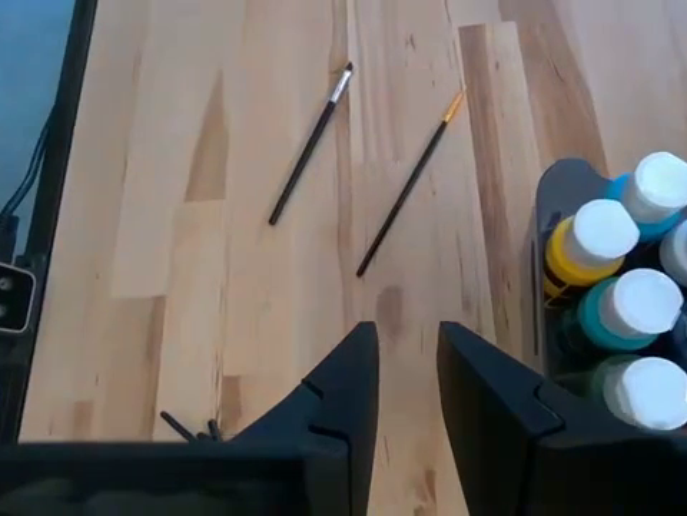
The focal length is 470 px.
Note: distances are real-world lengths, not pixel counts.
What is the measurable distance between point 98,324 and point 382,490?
0.222m

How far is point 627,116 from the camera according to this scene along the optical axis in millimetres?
310

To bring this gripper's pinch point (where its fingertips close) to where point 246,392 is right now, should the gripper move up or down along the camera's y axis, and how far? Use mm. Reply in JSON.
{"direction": "down", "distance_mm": 66}

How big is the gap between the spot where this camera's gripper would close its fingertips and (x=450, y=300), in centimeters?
19.3

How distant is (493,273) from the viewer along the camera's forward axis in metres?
0.294

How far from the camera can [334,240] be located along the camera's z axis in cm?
32.0

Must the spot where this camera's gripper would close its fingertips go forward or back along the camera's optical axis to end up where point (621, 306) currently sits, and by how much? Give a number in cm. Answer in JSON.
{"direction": "forward", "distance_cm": 7.1}

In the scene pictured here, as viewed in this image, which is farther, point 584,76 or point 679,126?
point 584,76

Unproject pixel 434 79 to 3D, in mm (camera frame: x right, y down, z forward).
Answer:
(69, -134, 346)

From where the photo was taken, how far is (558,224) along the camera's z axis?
0.219 metres

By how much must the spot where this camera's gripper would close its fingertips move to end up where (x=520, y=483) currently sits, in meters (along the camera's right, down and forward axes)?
(0.007, 0.012, -0.048)

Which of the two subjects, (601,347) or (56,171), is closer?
(601,347)

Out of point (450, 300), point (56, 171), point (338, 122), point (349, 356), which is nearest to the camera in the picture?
point (349, 356)

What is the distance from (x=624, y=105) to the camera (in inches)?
12.33

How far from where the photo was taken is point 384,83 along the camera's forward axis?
1.155 ft

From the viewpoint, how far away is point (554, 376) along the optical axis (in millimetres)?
206

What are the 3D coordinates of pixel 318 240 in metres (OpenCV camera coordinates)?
(-0.017, -0.012, 0.322)

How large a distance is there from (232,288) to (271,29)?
0.220m

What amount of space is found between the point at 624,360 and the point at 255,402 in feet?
0.686

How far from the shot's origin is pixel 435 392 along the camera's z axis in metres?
0.278

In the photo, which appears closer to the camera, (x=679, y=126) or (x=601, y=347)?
(x=601, y=347)

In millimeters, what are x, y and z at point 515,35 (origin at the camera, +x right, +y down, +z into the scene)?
(132, -170, 346)

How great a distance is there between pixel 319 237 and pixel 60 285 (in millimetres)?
192

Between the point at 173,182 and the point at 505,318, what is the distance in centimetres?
25.8

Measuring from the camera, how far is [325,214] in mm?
327

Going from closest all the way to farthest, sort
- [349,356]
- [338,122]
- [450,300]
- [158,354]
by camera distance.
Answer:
[349,356], [450,300], [158,354], [338,122]

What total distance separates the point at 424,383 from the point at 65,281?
0.266m
